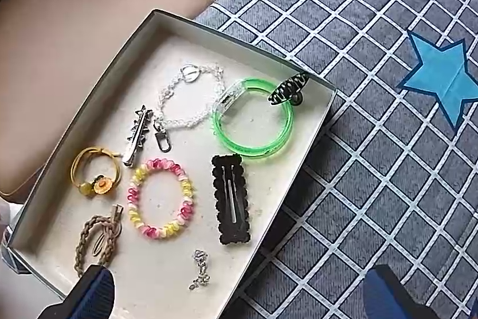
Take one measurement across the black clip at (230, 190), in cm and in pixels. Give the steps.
Actual size ≈ 8.1 cm
Opposite edges: (227, 155), (235, 244)
Size in pixels = √((235 − 227)² + (244 − 155)²) = 89 px
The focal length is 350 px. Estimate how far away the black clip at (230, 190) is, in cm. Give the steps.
Depth = focal length × actual size ÷ size in pixels = 350 × 8.1 ÷ 89 = 31.9 cm
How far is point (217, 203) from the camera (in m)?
0.322
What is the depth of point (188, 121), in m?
0.340
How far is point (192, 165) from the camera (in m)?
0.334
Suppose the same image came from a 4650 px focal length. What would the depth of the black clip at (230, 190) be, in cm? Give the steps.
Depth = focal length × actual size ÷ size in pixels = 4650 × 8.1 ÷ 89 = 423.2 cm
